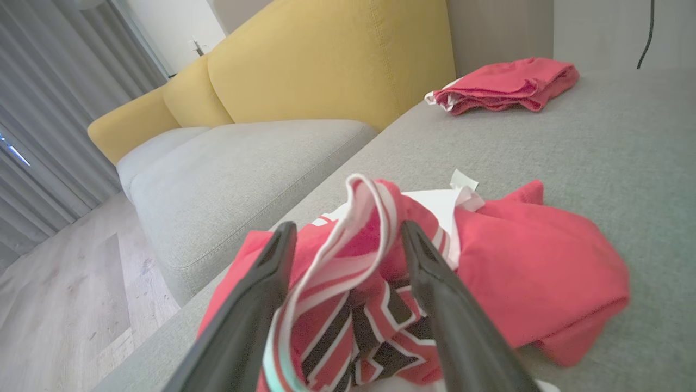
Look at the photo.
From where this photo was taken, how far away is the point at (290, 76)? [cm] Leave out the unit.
82.3
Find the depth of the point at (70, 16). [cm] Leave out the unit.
222.8
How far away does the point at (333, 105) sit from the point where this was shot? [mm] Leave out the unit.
761
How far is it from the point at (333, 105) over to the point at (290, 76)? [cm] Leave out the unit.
19.3
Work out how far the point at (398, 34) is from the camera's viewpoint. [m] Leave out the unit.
0.569
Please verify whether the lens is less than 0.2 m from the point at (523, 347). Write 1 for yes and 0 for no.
1
